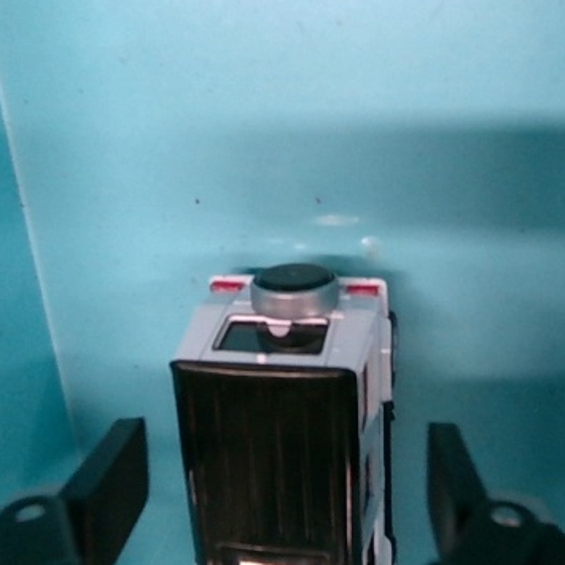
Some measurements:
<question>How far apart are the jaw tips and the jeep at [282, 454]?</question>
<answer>~2.6 centimeters.</answer>
